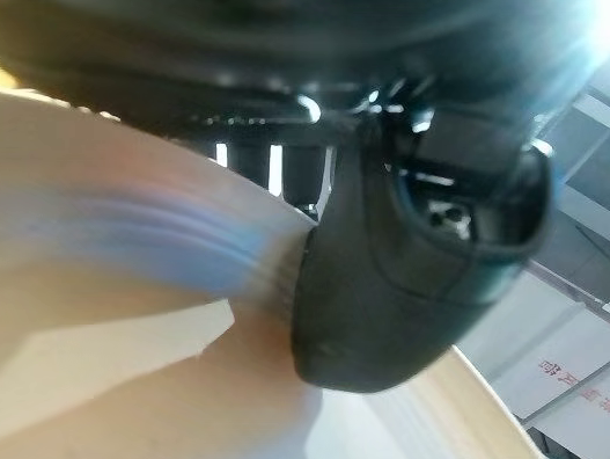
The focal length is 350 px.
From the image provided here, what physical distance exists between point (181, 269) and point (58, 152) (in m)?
0.039

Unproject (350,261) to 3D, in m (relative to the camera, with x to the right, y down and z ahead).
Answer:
(0.009, 0.006, 0.067)

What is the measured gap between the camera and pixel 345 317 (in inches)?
2.80

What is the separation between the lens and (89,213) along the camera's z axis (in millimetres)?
76

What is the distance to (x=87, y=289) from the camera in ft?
0.284

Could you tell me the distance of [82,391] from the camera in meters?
0.074

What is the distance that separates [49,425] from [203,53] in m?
0.077

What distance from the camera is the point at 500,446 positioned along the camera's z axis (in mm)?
95

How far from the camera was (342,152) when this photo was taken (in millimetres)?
71

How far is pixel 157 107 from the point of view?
0.223 ft

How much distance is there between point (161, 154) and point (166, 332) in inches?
1.84

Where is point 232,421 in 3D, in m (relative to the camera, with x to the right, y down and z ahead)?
(-0.018, 0.048, 0.086)

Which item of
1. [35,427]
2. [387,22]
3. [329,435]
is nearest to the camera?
[387,22]

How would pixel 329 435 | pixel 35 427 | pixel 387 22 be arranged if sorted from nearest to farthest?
pixel 387 22 < pixel 35 427 < pixel 329 435

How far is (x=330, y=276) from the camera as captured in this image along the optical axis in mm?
69

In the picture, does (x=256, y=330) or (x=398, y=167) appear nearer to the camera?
(x=398, y=167)

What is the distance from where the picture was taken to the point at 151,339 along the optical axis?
0.088 meters

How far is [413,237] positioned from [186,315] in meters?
0.069

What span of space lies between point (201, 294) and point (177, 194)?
0.103ft

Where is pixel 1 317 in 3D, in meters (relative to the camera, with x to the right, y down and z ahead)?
(-0.065, 0.019, 0.073)

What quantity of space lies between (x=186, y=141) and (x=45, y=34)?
35 mm

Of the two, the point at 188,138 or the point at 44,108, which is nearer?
the point at 44,108

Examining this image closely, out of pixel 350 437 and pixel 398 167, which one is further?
pixel 350 437
